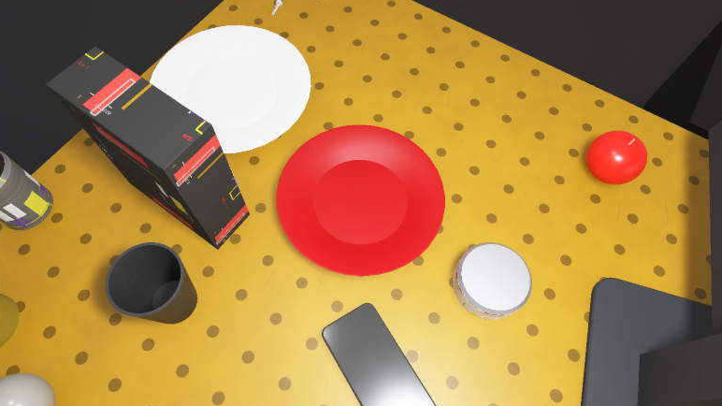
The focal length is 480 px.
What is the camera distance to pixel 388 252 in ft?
1.875

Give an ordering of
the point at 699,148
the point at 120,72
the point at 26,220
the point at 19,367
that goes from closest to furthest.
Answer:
1. the point at 120,72
2. the point at 19,367
3. the point at 26,220
4. the point at 699,148

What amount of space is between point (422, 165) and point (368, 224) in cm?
10.7

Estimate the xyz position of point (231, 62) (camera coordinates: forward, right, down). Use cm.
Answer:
(69.9, -19.2, -20.8)

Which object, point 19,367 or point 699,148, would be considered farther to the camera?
point 699,148

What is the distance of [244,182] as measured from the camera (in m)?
0.618

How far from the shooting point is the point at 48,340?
0.524 metres

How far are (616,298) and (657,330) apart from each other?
52 mm

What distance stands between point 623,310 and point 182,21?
2010mm

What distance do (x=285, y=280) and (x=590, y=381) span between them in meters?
0.355

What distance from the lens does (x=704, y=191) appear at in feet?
2.090

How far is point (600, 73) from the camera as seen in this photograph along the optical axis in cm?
196.0

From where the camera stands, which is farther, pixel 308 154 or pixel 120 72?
pixel 308 154

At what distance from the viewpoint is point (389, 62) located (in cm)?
71.5

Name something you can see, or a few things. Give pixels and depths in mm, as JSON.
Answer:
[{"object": "can", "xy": [492, 281], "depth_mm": 536}, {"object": "plate", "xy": [360, 200], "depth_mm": 608}, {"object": "phone", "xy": [379, 373], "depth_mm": 514}]

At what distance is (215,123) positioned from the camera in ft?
2.137

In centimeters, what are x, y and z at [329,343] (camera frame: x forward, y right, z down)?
(52.6, -3.5, 15.6)

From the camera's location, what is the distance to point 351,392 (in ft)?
1.682
